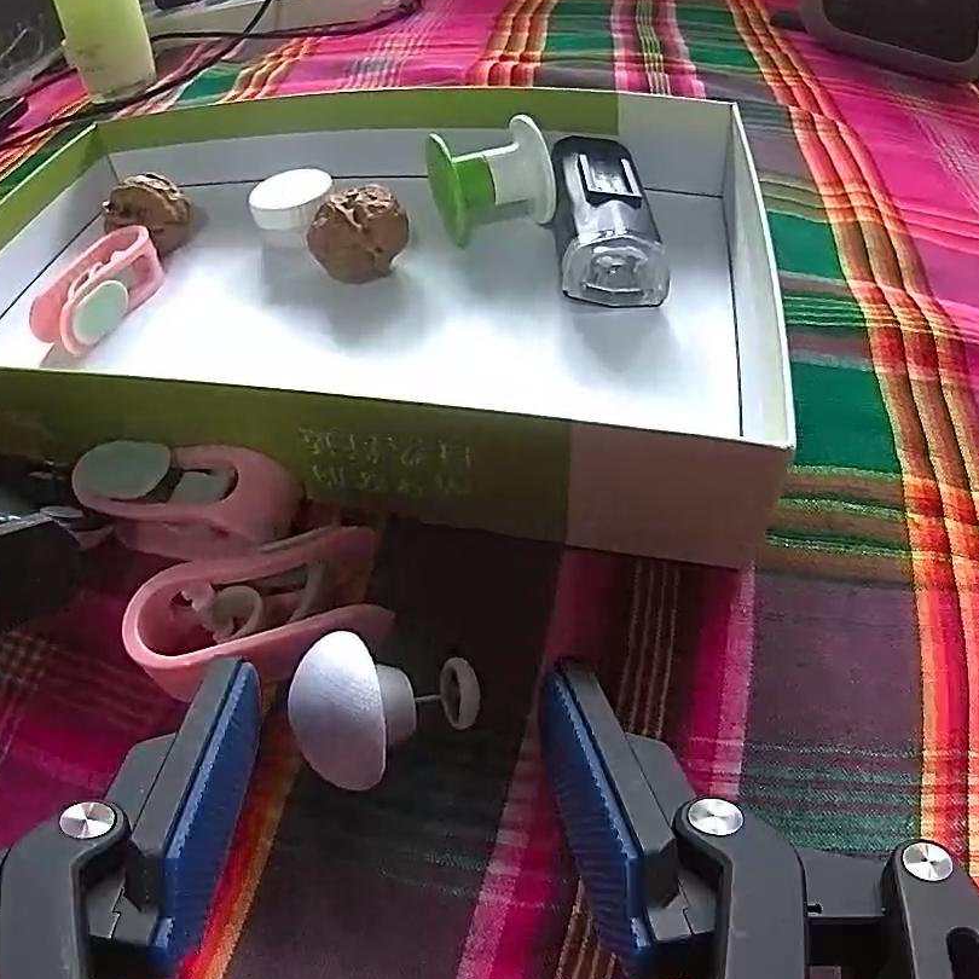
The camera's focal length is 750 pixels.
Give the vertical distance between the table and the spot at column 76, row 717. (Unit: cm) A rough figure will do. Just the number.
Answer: 0
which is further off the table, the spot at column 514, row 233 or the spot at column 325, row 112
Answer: spot at column 325, row 112
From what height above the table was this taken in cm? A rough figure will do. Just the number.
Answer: 12
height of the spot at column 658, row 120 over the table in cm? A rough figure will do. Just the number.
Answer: 3
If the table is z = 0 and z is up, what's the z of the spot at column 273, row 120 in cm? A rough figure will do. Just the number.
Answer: 3
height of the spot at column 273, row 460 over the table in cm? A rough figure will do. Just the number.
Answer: 2
